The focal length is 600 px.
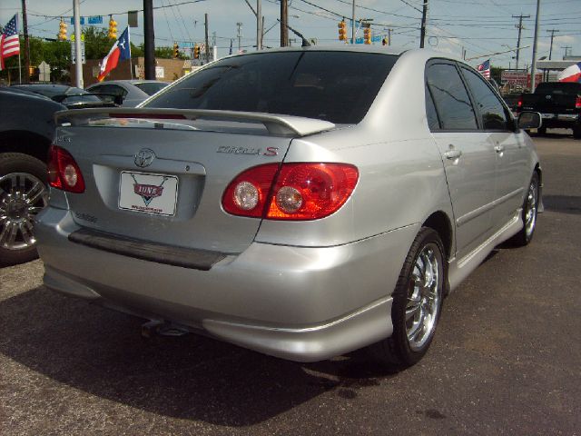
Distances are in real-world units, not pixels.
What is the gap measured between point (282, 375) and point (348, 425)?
20.9 inches

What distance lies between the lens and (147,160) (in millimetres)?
2496

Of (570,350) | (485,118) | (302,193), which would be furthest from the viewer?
(485,118)

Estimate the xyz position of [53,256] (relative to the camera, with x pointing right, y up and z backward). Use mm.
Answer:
(-1110, -180, -2811)

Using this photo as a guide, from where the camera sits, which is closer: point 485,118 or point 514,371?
point 514,371

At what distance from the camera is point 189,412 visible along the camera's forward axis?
2594 millimetres

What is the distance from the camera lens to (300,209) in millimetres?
2268

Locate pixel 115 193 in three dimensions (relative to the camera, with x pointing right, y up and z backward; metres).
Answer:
(-0.77, 0.11, -2.64)

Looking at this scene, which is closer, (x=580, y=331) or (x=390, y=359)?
(x=390, y=359)

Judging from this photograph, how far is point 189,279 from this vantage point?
7.64ft

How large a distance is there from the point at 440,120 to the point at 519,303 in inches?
60.4

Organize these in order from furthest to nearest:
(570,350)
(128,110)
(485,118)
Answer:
(485,118), (570,350), (128,110)

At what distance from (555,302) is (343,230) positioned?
8.15ft

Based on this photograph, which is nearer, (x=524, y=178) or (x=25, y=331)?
(x=25, y=331)

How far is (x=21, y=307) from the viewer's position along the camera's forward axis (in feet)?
12.6

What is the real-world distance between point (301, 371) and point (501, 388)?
959mm

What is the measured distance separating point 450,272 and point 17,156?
329cm

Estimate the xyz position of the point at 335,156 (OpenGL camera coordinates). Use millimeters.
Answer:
(175, 238, -2338)

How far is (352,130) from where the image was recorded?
2559mm

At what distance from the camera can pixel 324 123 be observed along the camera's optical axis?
2492mm

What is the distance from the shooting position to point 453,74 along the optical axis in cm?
379

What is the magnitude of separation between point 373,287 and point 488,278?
246 centimetres

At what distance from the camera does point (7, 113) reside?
4598 millimetres
